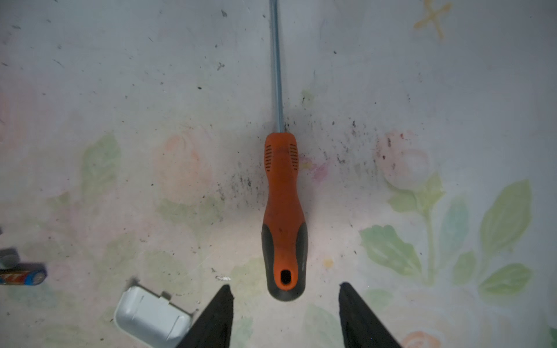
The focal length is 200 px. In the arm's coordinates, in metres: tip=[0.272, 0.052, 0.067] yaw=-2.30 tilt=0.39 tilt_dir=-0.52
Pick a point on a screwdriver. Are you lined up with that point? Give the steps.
Screwdriver: pixel (285, 230)
Where the gripper would land: (284, 267)
Gap right in the image ~ 0.000 m
Gap up in the image ~ 0.021 m
Image right, in the arm's axes = (cos(yaw), sin(yaw)) = (cos(-2.30), sin(-2.30)) = (-0.666, -0.746)
Image up, in the arm's axes = (-sin(yaw), cos(yaw)) = (0.746, -0.666)
Move = gap right * image right + gap up * image up = 0.000 * (-0.666, -0.746) + 0.021 * (0.746, -0.666) = (0.016, -0.014) m
New position = tip + move = (0.272, 0.052) + (0.016, -0.014) = (0.288, 0.038) m
Distance to move = sqrt(0.016**2 + (-0.014)**2) = 0.021 m
Lined up (within 0.02 m)? 0.021 >= 0.02, so no
